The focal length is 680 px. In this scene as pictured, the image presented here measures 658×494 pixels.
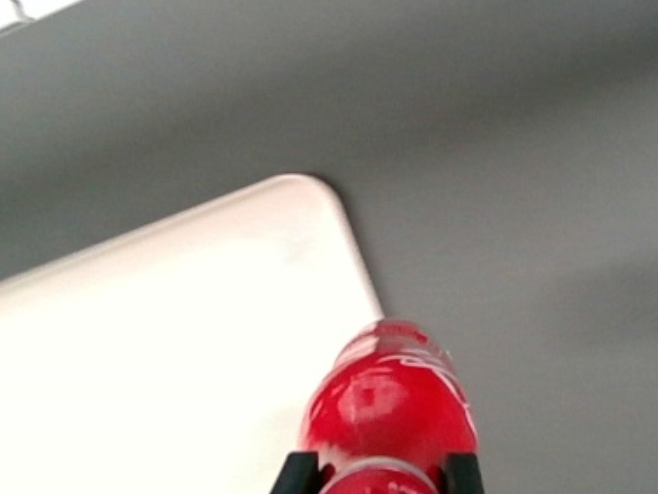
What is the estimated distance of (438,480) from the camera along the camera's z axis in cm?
14.4

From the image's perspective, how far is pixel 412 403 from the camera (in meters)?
0.160

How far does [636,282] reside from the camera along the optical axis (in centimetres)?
45.0

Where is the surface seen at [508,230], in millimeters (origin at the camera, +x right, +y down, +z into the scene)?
(127, -12, 467)

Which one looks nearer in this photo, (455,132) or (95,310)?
(455,132)

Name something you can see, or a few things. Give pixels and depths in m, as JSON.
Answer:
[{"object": "bottle", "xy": [382, 407], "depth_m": 0.159}, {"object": "tray", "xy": [112, 366], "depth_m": 0.536}]

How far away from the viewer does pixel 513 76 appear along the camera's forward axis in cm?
46.0

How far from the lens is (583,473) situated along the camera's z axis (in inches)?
18.32

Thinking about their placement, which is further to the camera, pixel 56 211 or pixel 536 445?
pixel 56 211

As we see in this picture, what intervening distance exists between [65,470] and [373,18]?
1.368ft

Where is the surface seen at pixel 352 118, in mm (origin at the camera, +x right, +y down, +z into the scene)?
(18, -92, 486)

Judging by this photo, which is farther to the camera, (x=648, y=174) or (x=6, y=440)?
(x=6, y=440)

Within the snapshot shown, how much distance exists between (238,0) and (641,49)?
28.6cm

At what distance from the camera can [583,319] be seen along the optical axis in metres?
0.459

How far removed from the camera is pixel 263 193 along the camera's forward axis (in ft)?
1.648

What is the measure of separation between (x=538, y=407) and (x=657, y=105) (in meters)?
0.228

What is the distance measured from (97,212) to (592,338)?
377 mm

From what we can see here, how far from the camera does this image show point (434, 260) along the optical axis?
0.479 meters
